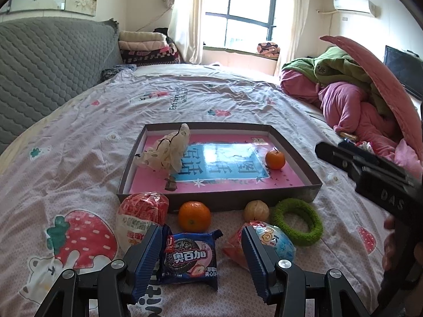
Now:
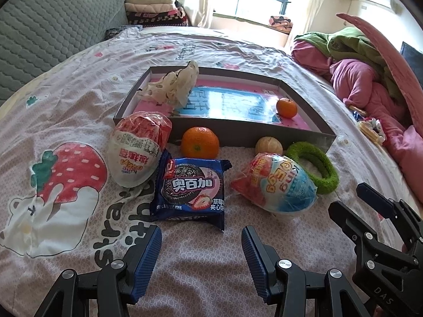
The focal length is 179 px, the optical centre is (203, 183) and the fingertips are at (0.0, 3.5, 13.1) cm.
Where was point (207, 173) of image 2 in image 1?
[201, 246]
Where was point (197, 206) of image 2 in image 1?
[194, 274]
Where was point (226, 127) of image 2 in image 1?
[216, 197]
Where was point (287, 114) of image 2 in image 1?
[276, 166]
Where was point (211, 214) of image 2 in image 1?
[206, 279]
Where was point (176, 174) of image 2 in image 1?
[176, 248]
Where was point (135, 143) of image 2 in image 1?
[139, 226]
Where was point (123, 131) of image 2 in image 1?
[128, 214]
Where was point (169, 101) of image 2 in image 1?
[164, 168]
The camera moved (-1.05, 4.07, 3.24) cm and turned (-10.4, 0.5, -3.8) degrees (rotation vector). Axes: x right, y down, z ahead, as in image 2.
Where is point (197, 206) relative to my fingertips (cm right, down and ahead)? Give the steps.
Match in image 1: (194, 274)
Lens distortion: too large to triangulate
Estimated depth ≈ 14.3 cm
Right of the camera = (x - centre x) * depth / focal length = (197 - 203) * 14.3 / 179 = -0.5 cm
Down from the camera = (y - centre y) * depth / focal length = (206 - 183) * 14.3 / 179 = 1.8 cm
From the fingertips = (right, down, depth) - fingertips = (-0.5, 1.8, 14.3) - (0.0, 3.5, 13.1) = (-0.5, -1.7, 1.2) cm
If I closed now, would that point be between the fingertips? no
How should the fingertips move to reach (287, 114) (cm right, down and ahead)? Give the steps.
Match in image 1: (276, 166)
Lens distortion: too large to triangulate
Estimated depth ≈ 26.2 cm
Right of the camera ≈ 14.3 cm
Down from the camera ≈ -11.6 cm
From the fingertips = (right, down, depth) - fingertips = (14.3, -11.6, 26.2) - (0.0, 3.5, 13.1) = (14.3, -15.1, 13.1) cm
If I closed now, would that point be between the fingertips? no
